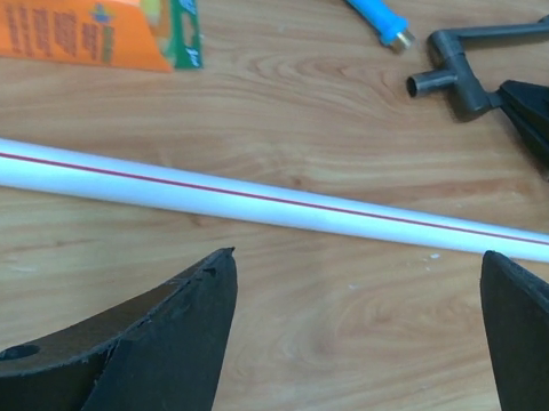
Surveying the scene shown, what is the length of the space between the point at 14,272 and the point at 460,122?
0.35m

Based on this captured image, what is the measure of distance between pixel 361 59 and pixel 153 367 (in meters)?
0.37

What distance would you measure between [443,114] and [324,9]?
0.456 ft

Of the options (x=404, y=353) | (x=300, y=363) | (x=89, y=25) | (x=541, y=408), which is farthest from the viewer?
(x=404, y=353)

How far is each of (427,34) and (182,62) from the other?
0.23 metres

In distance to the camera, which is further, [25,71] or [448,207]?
[448,207]

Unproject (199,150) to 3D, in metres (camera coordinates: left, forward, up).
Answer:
(0.049, 0.347, 0.038)

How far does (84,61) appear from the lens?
332mm

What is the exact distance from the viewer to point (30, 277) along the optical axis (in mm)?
296

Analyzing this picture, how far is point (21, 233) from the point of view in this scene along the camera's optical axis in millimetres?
301

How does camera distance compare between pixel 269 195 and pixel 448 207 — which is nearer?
pixel 269 195

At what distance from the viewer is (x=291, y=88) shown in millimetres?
384

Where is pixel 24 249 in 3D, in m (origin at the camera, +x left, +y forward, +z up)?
(0.135, 0.299, -0.024)

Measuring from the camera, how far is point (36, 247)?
301 millimetres

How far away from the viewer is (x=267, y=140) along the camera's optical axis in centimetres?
36.5

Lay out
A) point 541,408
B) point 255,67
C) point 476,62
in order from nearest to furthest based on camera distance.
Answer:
point 541,408 → point 255,67 → point 476,62

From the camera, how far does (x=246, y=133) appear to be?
1.186ft

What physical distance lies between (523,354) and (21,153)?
0.890ft

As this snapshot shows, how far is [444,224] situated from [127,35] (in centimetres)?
25.2

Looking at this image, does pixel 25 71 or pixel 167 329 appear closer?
pixel 167 329

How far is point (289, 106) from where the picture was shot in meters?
0.38

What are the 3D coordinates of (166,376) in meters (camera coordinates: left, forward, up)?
(0.020, 0.100, -0.033)

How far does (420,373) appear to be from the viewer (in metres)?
0.35
